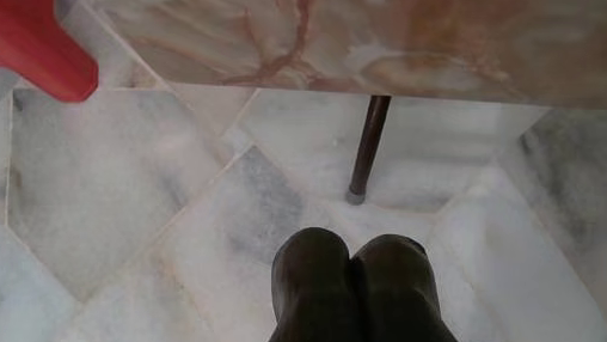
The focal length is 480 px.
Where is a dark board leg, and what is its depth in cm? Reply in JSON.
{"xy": [368, 148], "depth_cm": 54.1}
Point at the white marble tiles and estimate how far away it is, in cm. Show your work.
Pixel: (106, 197)
Edges: (17, 232), (164, 92)
Apparent size = sqrt((164 - 17)^2 + (232 - 92)^2) = 203 px
Physical size ≈ 29.7 cm
Depth = focal length * physical size / apparent size = 480 * 29.7 / 203 = 70.2 cm
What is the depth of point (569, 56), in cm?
32.1
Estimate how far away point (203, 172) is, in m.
0.677
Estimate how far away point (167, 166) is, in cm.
68.2
